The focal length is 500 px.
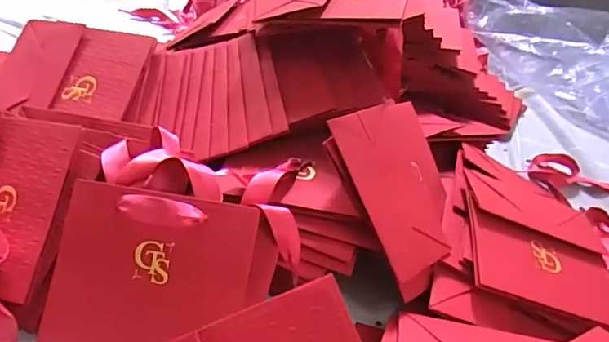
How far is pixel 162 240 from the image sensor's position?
0.367 metres

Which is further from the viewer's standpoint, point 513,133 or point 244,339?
point 513,133

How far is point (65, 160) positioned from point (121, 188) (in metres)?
0.053

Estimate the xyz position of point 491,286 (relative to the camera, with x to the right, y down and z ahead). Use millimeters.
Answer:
(150, 94, 398)

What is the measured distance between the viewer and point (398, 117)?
46.7 cm

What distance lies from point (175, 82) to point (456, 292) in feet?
1.073

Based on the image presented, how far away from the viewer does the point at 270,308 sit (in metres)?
0.241

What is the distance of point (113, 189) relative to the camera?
0.378m

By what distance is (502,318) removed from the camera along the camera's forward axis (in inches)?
15.97

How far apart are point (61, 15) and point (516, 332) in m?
0.903

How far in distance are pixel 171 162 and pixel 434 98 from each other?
1.459ft

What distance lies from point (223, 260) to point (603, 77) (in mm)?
729

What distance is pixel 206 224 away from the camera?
1.220ft

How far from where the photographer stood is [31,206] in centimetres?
38.5

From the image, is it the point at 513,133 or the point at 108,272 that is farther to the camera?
the point at 513,133

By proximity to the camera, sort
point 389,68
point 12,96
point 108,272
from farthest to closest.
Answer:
point 389,68 → point 12,96 → point 108,272

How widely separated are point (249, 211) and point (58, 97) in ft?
0.771

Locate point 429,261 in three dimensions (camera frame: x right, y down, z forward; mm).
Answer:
(103, 75, 410)

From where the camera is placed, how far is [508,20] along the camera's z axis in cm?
94.7

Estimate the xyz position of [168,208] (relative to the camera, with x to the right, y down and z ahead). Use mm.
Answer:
(-100, 28, 368)

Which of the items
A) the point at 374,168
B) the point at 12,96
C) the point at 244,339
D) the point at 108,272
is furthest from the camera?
the point at 12,96

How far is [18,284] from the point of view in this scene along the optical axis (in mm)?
363

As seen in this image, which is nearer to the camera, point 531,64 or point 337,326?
point 337,326
